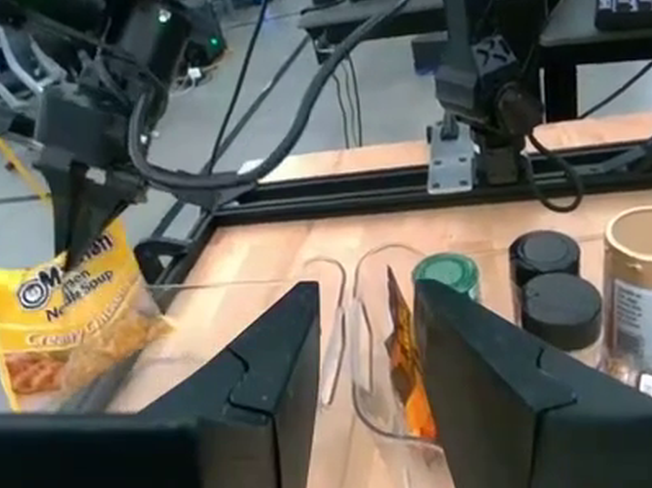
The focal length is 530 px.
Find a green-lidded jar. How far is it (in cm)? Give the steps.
Position in the image: (448, 266)
Endpoints: (421, 262), (480, 281)
Apparent span = sqrt((480 - 421)**2 + (281 - 262)**2) = 62 px
Real span ~ 4.1 cm
Distance = focal length * real span / apparent span = 530 * 4.1 / 62 = 35.0 cm
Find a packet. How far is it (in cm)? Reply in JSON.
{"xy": [74, 320], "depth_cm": 39.2}
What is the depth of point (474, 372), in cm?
7.4
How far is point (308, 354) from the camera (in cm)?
8.0
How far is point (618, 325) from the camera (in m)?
0.351
